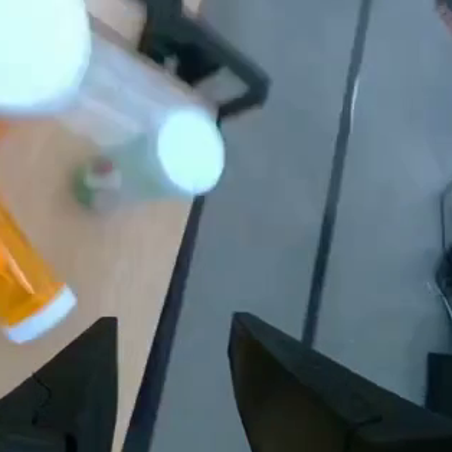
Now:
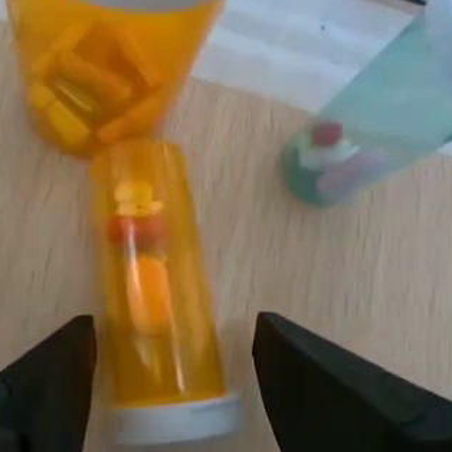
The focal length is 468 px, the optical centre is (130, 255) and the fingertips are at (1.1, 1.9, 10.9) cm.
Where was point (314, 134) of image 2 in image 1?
[94, 166]
